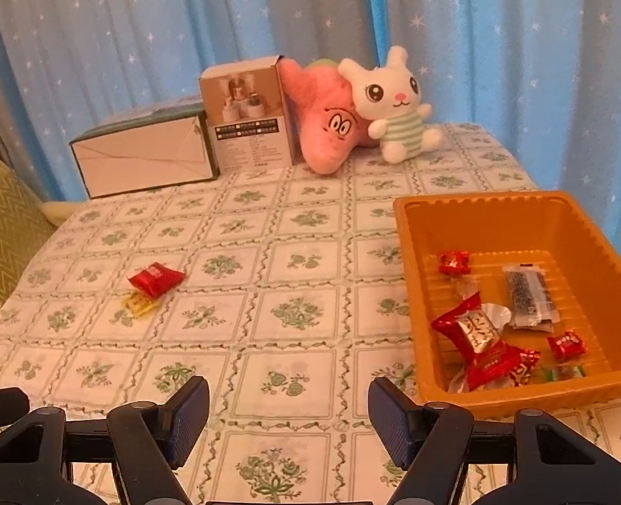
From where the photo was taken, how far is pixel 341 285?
456 millimetres

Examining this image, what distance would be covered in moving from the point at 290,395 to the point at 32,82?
55.52 inches

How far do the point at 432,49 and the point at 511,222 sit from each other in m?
0.492

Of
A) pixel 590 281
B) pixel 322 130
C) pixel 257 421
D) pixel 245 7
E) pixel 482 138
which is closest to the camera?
pixel 257 421

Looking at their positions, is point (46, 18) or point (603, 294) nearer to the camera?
point (603, 294)

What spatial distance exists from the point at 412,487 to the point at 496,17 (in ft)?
3.076

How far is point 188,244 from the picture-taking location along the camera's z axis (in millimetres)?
570

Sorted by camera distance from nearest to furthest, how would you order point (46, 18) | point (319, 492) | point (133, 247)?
1. point (319, 492)
2. point (133, 247)
3. point (46, 18)

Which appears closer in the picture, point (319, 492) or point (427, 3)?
point (319, 492)

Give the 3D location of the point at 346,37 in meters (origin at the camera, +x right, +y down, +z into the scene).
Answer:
(0.076, -0.433, 0.785)

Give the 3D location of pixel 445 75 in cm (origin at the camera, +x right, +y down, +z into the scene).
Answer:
(27.9, -36.6, 79.9)

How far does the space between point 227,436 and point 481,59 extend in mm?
848

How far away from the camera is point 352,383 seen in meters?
0.348

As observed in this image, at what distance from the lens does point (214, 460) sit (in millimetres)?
299

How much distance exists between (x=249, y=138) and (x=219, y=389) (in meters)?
0.479

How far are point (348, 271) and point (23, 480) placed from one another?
1.421 ft

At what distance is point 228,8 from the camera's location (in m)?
0.867

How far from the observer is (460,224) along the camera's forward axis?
0.459 m

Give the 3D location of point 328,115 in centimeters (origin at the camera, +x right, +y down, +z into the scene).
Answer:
(3.2, -22.9, 69.3)

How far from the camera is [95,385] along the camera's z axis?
37.6cm

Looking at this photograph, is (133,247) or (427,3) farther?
(427,3)

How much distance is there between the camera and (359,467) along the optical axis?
0.921 ft

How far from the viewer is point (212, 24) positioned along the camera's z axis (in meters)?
0.944
